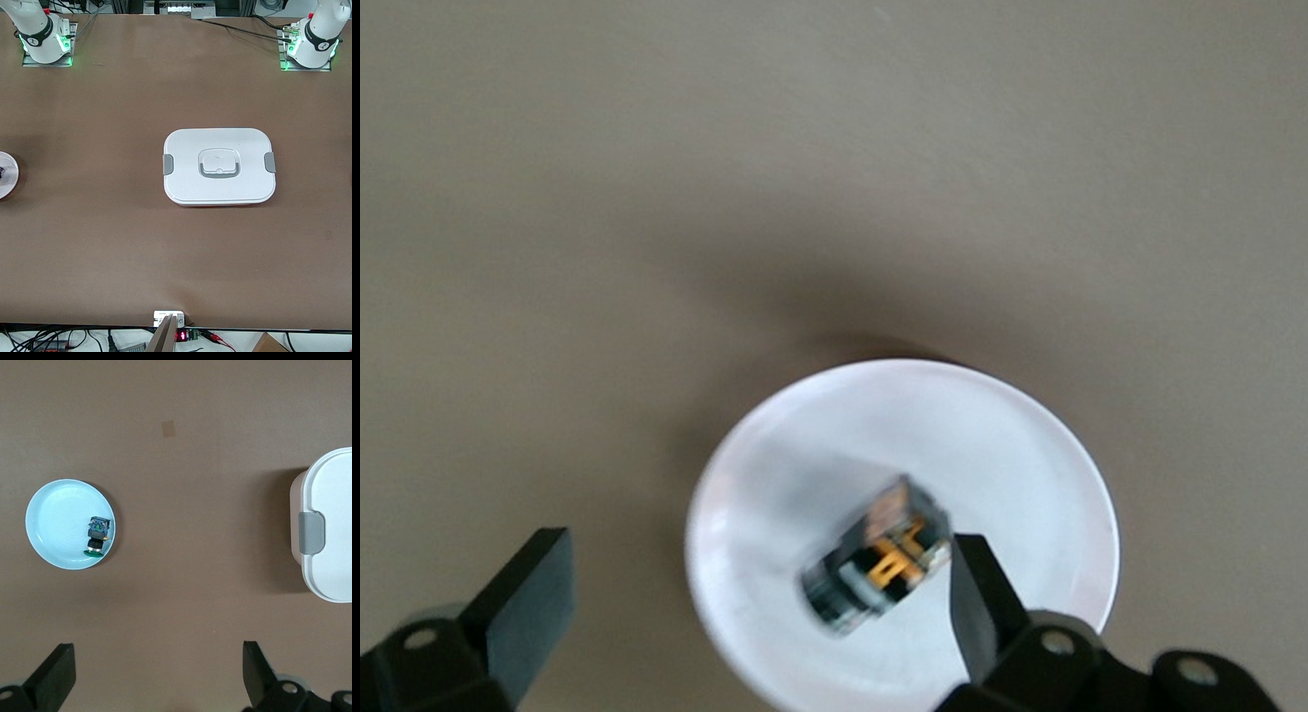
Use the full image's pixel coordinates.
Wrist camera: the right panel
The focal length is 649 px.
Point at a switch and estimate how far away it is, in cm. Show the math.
Pixel: (881, 573)
Endpoints: (821, 619), (935, 504)
Size in pixels = √((935 - 821)² + (619 - 504)²) = 162 px
True size ≈ 6.8 cm
Depth = focal length × true size / size in pixels = 649 × 6.8 / 162 = 27.2 cm
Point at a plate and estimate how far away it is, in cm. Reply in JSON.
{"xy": [1006, 454], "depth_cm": 27.7}
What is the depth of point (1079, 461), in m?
0.271
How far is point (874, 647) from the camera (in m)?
0.304
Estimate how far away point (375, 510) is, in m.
0.319
